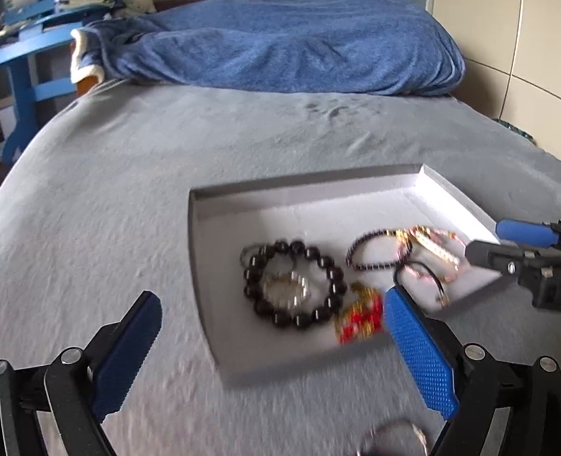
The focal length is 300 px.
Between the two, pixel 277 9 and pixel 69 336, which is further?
pixel 277 9

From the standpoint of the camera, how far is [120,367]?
0.238ft

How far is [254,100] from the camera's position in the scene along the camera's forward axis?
697 mm

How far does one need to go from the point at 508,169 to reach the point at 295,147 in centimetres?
44.7

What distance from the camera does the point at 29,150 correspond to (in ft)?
1.242

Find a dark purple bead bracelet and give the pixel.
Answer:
(371, 238)

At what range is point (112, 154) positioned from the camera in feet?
1.329

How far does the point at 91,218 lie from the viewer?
281 millimetres

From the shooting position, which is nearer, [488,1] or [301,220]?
[301,220]

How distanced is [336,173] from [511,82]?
1503mm

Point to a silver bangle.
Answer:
(395, 439)

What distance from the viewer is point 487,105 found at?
4.118 feet

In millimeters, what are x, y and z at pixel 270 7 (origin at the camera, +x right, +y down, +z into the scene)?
(-35, -842, 910)

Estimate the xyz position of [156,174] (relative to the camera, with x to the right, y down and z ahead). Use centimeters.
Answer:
(-16.6, -7.1, 36.9)

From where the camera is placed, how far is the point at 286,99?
72.9 centimetres

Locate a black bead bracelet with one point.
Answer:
[298, 248]

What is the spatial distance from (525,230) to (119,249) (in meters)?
0.360

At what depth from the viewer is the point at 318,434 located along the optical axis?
0.144m

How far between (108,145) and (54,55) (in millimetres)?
1540

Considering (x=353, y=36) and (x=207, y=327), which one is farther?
(x=353, y=36)

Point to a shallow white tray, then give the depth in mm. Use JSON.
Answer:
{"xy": [308, 202], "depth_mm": 325}
